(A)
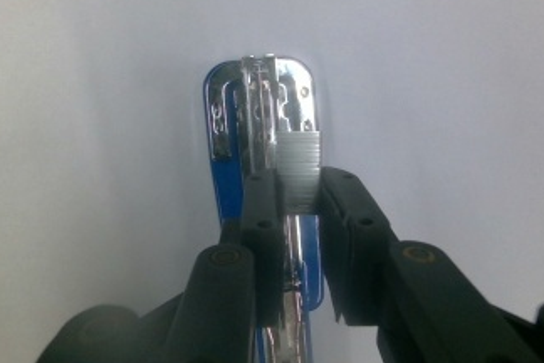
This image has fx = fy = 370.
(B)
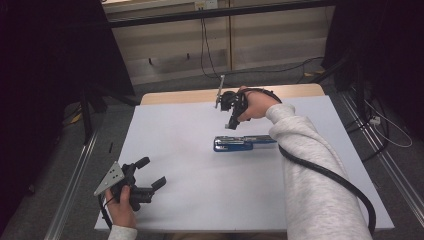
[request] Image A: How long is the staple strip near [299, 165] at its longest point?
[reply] ~0.024 m
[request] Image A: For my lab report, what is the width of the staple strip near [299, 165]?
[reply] ~0.012 m
